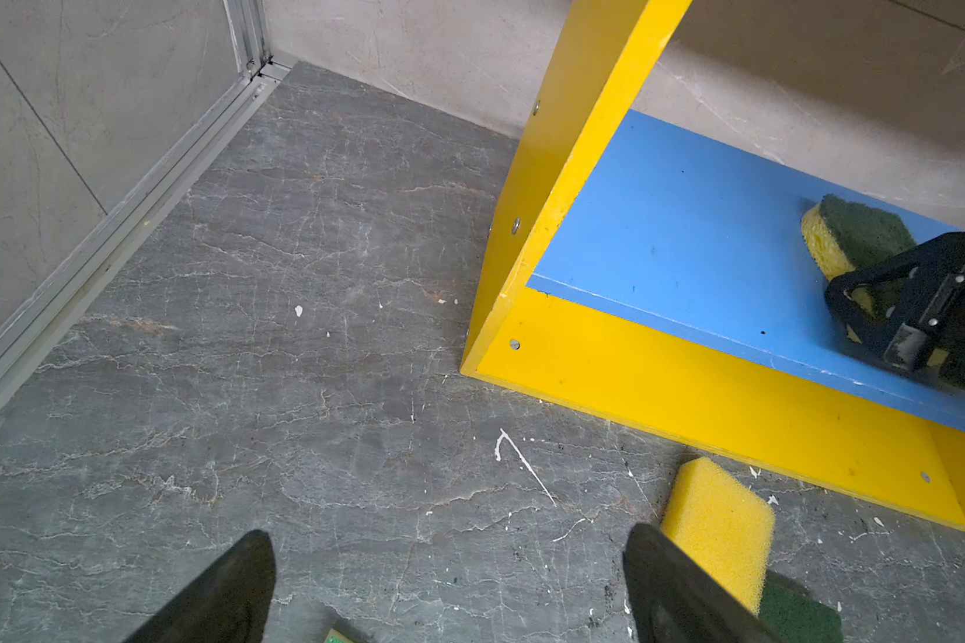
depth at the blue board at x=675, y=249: 26.1 cm
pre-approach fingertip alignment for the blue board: right: 15.2 cm and up: 1.7 cm
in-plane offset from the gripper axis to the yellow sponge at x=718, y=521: right: 21.2 cm and down: 17.4 cm
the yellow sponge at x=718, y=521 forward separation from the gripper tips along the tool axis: 14.9 cm
